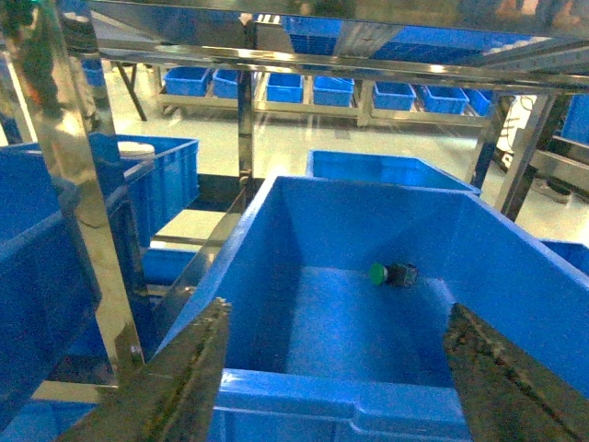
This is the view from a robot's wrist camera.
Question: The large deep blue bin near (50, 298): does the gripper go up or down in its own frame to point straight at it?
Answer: down

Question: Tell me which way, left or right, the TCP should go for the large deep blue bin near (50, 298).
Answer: left

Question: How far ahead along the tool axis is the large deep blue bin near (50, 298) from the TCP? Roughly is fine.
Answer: 23 cm

